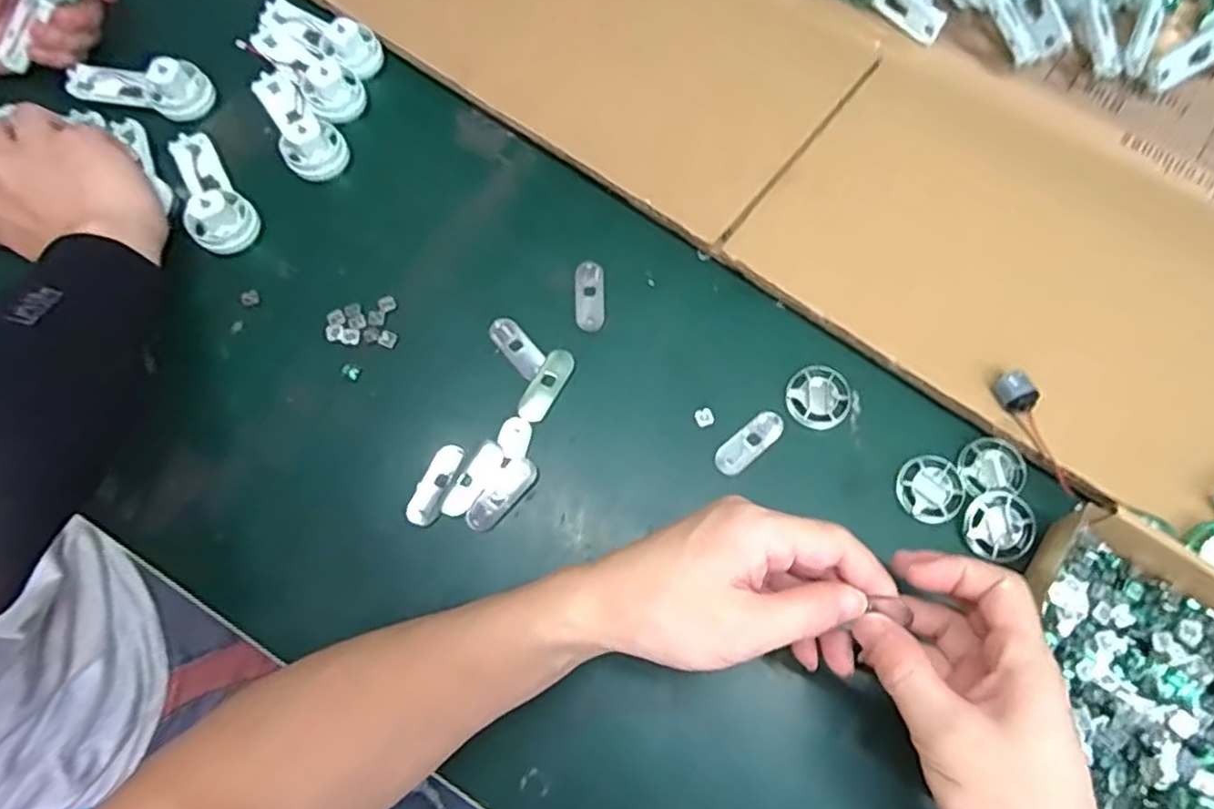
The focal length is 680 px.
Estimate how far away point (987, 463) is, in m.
0.411
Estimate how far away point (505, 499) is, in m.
0.402
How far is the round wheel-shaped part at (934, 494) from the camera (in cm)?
41.2
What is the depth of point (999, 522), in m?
0.395
